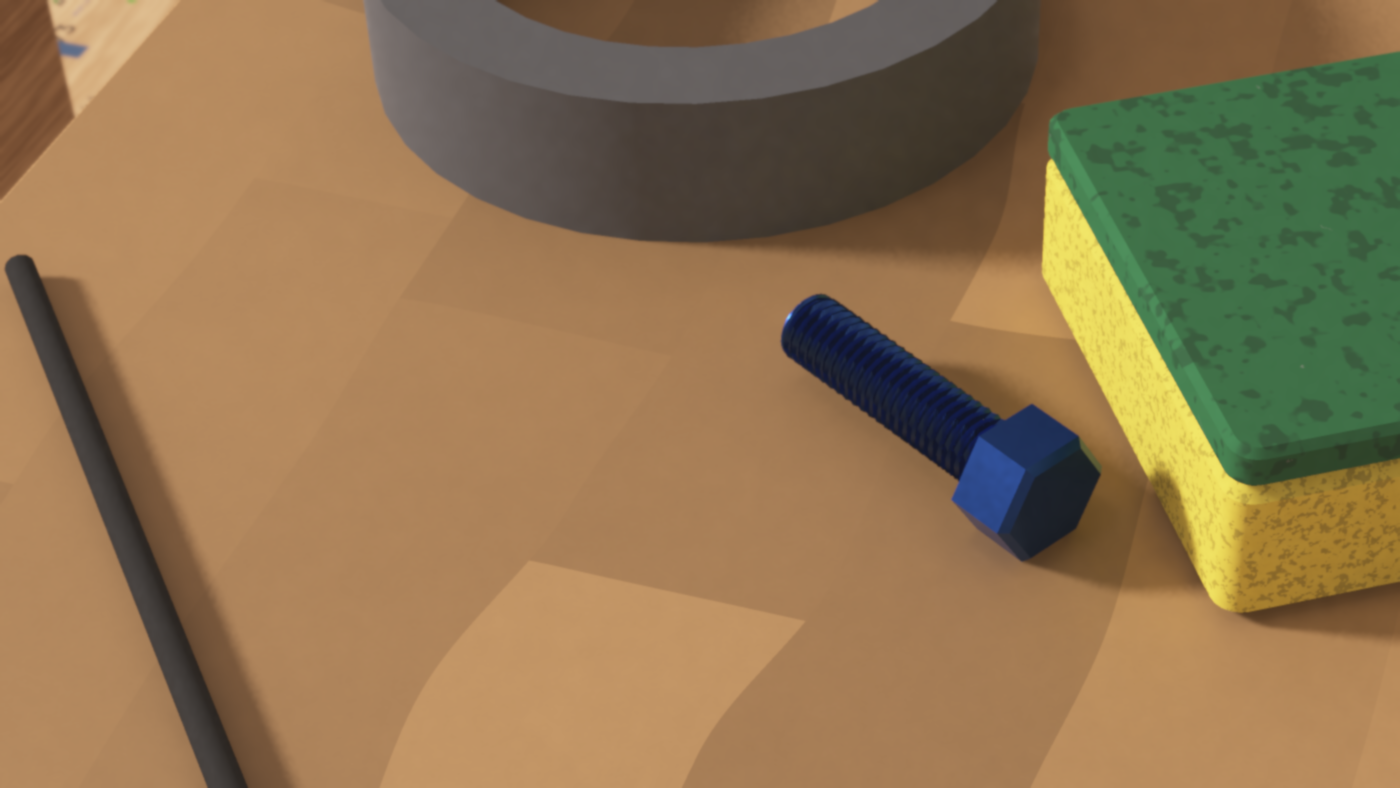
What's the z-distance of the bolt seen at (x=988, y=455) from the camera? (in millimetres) 344 millimeters
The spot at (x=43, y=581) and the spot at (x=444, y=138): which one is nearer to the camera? the spot at (x=43, y=581)
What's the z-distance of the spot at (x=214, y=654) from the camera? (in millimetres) 344 millimeters
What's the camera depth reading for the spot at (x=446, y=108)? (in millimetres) 405 millimeters
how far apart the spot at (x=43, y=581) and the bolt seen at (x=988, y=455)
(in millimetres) 119 millimeters
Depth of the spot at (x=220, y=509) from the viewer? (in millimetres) 364 millimeters
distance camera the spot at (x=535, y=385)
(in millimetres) 379 millimeters
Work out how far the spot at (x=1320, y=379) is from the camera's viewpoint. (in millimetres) 331 millimeters
